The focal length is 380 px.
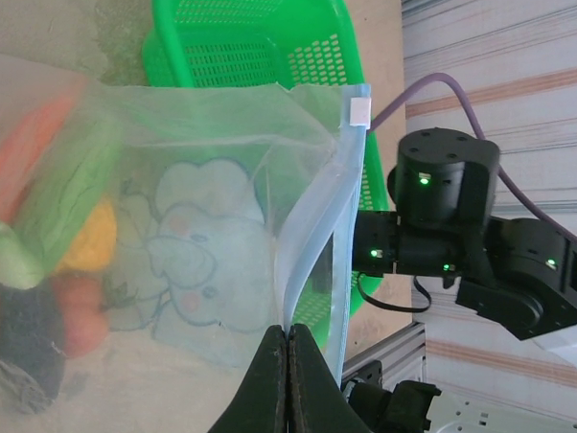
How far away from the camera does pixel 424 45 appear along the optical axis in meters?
0.808

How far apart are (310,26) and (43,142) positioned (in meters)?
0.317

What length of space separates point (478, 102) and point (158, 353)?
0.743 meters

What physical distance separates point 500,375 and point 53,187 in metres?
0.826

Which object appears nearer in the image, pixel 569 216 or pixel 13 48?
pixel 13 48

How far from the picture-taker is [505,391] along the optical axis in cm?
73.5

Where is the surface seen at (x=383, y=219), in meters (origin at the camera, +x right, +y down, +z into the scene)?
(0.083, 0.003, 0.327)

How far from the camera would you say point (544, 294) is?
0.270 metres

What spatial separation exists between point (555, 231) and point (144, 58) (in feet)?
1.236

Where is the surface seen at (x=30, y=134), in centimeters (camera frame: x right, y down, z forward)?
(-19.0, -6.0, 26.7)

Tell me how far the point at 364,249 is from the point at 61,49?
0.977 feet

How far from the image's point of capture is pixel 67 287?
0.256m

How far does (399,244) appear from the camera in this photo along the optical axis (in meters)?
0.312

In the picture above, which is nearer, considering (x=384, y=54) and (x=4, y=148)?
(x=4, y=148)

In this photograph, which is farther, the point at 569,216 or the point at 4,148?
the point at 569,216

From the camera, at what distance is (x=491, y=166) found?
25.3cm

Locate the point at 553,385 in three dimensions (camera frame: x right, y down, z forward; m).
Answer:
(0.481, 0.307, 0.684)

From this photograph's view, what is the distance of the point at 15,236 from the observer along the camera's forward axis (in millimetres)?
251

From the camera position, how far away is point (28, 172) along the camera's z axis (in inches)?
10.35

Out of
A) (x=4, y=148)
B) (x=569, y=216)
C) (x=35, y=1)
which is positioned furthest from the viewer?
(x=569, y=216)

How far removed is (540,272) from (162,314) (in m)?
0.280

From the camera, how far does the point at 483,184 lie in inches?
10.21

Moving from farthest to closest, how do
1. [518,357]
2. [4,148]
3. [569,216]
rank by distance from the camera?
[518,357] > [569,216] > [4,148]
